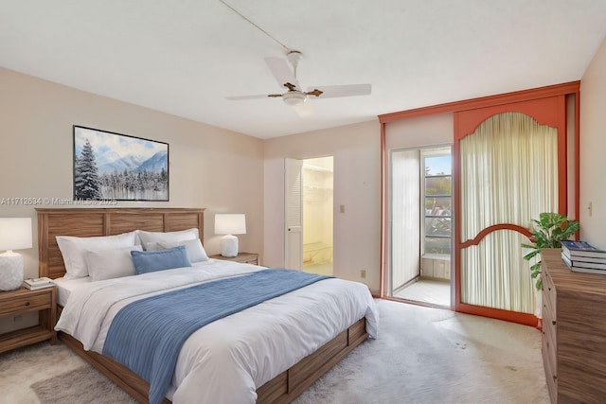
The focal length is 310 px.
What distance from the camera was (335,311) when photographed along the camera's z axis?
248 cm

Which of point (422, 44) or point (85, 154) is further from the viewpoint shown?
point (85, 154)

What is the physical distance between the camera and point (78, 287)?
9.04 ft

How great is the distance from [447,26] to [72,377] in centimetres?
373

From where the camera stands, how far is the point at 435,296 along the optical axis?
15.0 ft

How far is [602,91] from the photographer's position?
2348 millimetres

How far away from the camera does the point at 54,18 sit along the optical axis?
6.90 feet

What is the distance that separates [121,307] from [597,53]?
4094 millimetres

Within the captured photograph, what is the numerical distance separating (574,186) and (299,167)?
3.60 m

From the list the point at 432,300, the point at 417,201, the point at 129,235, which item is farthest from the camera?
the point at 417,201

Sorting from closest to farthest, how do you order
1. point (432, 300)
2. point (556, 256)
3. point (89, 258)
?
point (556, 256) → point (89, 258) → point (432, 300)

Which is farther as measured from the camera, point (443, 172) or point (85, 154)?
point (443, 172)

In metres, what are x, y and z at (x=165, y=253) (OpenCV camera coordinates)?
(-1.44, 0.54, 3.29)

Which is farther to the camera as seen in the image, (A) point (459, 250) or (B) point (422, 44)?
(A) point (459, 250)

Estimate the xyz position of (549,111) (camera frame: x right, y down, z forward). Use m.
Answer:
(2.58, -0.95, 3.28)

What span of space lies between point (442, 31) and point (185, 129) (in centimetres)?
341

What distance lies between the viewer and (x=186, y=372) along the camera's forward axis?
5.50 ft

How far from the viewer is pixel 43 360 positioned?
2.60 metres

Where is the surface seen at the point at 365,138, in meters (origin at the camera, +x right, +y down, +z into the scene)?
(0.92, -0.93, 4.58)

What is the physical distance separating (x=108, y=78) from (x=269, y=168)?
2.94m

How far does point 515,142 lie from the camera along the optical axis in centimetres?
348

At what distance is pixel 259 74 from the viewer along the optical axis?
9.66ft

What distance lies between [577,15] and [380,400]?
2.84 metres
